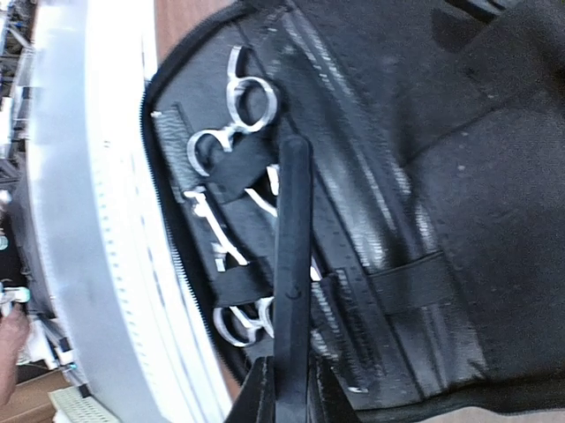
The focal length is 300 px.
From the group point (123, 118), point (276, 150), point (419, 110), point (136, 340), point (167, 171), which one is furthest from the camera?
point (136, 340)

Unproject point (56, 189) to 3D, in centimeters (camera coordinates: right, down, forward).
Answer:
(-33.1, -2.9, 34.3)

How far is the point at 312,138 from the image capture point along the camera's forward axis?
11.6 centimetres

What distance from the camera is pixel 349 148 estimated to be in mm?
107

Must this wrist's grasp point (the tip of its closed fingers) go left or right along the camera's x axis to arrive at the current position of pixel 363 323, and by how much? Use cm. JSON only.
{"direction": "right", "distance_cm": 2.9}

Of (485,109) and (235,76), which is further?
(235,76)

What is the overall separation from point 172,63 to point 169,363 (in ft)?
0.750

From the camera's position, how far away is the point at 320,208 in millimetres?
118

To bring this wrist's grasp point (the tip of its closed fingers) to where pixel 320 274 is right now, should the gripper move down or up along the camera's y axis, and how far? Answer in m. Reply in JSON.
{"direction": "up", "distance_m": 0.028}

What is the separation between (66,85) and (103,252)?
23.2 cm

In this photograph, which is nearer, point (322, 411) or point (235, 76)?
point (322, 411)

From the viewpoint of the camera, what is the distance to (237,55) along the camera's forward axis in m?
0.126

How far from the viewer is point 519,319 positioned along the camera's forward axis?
75mm

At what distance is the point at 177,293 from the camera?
0.195m

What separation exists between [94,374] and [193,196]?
487 mm

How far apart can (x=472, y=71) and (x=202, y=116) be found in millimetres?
125

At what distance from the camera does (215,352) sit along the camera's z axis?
18.3cm

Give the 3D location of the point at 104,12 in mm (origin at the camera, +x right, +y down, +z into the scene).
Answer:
(-189, -205, 223)

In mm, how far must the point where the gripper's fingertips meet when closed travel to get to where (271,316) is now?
43

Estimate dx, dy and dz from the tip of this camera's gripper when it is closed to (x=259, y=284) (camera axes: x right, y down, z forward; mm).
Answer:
(-14, -20, 42)

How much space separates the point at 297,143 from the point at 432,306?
0.076m

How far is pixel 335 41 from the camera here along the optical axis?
0.333 feet

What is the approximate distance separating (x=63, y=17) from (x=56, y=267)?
0.427 m

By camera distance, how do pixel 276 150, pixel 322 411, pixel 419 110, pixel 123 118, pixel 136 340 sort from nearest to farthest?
1. pixel 322 411
2. pixel 419 110
3. pixel 276 150
4. pixel 123 118
5. pixel 136 340

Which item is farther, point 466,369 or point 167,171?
point 167,171

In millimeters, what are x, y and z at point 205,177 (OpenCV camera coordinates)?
(-41, -16, 146)

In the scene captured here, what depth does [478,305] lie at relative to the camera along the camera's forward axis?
0.282 feet
